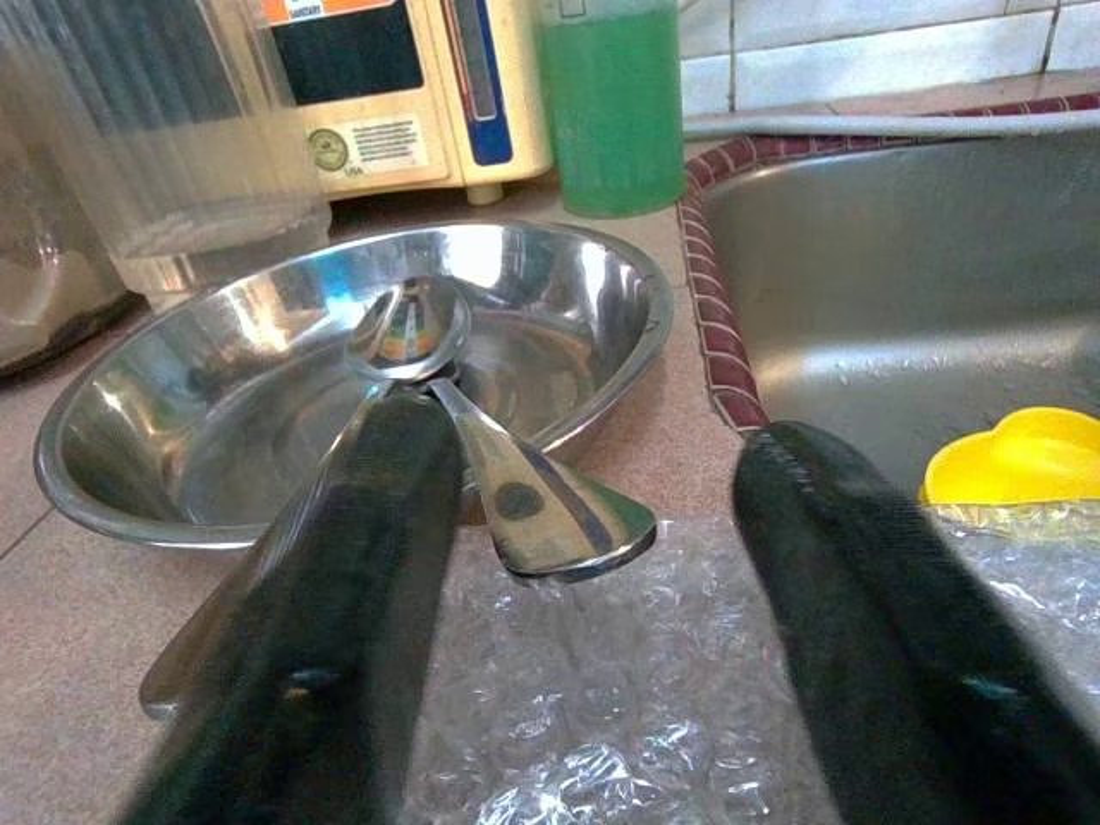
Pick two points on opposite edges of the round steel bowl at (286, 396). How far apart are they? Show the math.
Real size ≈ 15.7 cm
Opposite edges: (37, 466), (669, 290)
Size in the image = √((669 - 37)² + (466 - 290)²) = 656 px
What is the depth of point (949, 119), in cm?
37.4
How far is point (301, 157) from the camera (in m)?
0.310
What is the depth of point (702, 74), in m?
0.448
